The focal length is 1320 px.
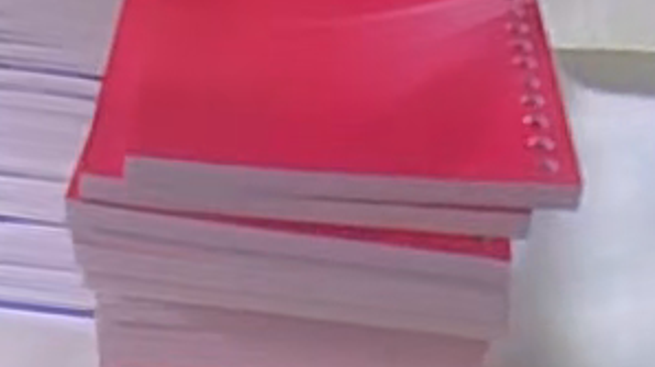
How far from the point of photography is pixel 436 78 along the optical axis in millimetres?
257

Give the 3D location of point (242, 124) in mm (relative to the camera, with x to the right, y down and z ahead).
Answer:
(-16, -11, 245)

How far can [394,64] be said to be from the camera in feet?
0.856

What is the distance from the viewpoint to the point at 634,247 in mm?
628

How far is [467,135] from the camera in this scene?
245 millimetres

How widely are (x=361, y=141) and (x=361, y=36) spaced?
0.104 feet

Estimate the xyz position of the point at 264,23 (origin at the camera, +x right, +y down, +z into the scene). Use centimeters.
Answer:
(-1.3, -3.3, 26.9)

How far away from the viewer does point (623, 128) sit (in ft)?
2.303

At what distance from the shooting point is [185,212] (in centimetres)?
23.8

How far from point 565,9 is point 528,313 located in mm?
245

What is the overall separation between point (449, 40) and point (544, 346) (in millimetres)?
318

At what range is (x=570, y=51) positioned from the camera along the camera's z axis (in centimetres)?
72.7

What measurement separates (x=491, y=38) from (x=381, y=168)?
4.3 cm

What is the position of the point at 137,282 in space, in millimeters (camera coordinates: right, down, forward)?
(-36, 19, 254)

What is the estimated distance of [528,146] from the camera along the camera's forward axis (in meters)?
0.241

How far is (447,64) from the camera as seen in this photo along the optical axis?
260 mm
